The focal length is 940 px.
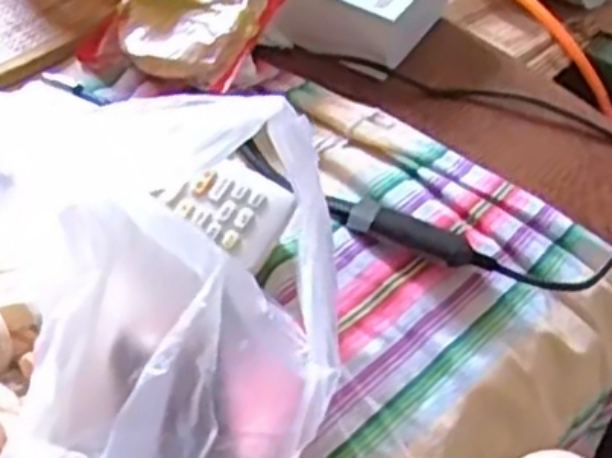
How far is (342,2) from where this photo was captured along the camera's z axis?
0.52 meters

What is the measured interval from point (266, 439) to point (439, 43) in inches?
14.90

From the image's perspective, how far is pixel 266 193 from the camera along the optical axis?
400mm

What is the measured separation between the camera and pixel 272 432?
0.716 ft

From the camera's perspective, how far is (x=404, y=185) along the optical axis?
1.525 feet

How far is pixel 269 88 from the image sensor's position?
0.51 meters

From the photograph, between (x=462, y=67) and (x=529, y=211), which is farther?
(x=462, y=67)

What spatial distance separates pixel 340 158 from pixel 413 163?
36 mm

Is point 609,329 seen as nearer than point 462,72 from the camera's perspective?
Yes

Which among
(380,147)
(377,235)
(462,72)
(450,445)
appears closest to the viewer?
(450,445)

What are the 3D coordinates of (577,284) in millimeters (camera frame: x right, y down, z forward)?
(123, 25, 435)

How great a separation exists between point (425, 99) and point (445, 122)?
1.7cm

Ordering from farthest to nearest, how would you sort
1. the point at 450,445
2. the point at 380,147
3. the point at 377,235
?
the point at 380,147
the point at 377,235
the point at 450,445

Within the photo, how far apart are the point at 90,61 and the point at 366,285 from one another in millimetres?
209

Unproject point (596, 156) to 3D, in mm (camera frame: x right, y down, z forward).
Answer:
(155, -39, 511)

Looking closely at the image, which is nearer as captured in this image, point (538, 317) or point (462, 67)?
point (538, 317)

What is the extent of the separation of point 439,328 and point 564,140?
0.15 metres

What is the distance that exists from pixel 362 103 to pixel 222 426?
1.029ft

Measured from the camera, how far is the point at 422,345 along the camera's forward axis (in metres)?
0.41

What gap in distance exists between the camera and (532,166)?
49.6cm

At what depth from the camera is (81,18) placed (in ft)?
1.74

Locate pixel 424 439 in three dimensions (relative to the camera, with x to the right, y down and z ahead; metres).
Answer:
(0.048, 0.086, 0.389)

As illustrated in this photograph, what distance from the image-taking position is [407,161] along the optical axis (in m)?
0.47
